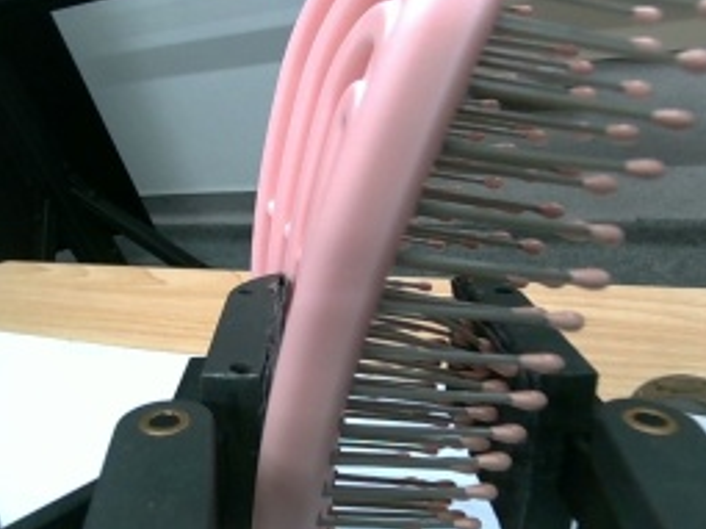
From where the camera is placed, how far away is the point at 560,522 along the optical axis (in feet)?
0.270

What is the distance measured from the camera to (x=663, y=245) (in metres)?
1.234

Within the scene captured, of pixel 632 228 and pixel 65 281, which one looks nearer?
pixel 65 281

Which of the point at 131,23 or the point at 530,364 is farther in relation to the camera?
the point at 131,23

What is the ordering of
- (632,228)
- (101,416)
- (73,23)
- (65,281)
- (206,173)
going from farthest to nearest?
(206,173) > (73,23) > (632,228) > (65,281) > (101,416)

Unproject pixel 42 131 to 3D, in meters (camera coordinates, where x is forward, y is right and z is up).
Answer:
(1.329, -0.702, 0.301)

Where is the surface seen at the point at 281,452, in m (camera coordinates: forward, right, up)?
(0.064, -0.008, -0.020)

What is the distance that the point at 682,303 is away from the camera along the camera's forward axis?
1.042 ft

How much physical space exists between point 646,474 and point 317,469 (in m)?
0.034

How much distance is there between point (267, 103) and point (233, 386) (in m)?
1.402

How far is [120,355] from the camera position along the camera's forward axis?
355mm

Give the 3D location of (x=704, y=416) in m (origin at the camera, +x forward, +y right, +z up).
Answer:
(0.263, 0.150, -0.065)

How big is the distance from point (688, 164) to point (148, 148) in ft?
4.362

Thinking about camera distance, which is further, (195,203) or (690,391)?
(195,203)

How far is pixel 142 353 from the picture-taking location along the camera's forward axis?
13.84 inches

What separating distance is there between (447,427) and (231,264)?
154.8 centimetres

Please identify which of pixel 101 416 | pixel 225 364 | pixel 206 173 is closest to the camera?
pixel 225 364

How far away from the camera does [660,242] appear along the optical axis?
1242 mm

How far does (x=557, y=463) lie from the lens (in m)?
0.081

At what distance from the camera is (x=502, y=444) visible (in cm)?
8.2

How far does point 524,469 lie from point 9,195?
5.080 feet

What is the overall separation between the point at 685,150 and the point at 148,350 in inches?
56.60

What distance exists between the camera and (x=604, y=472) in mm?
69
